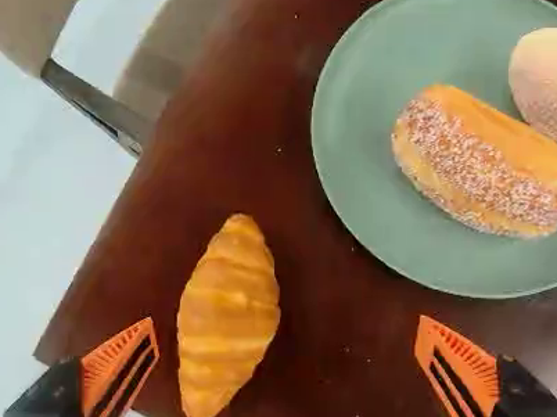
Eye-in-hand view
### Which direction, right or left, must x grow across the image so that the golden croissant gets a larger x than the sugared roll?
left

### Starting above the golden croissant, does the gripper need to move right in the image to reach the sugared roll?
yes

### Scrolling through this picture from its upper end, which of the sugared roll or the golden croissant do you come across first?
the sugared roll

